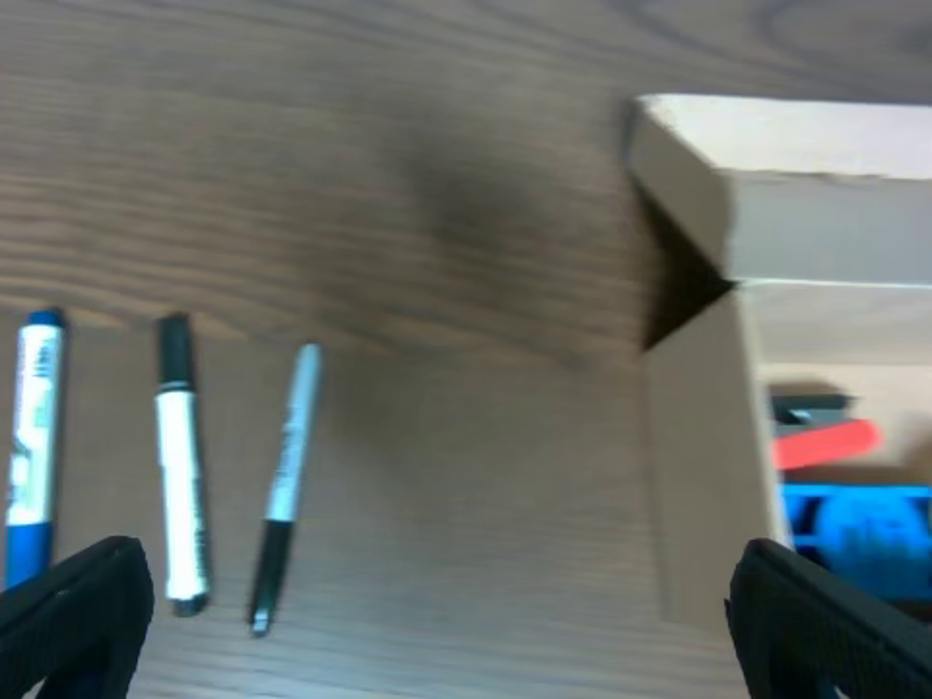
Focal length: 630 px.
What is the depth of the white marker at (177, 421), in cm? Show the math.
Real size ≈ 14.0 cm
Opposite edges: (171, 315), (190, 613)
Apparent size = √((190 − 171)² + (613 − 315)²) = 299 px
Depth = focal length × real size ÷ apparent size = 630 × 14.0 ÷ 299 = 29.5 cm
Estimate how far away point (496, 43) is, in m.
0.392
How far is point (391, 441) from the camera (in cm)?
31.6
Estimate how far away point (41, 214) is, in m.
0.334
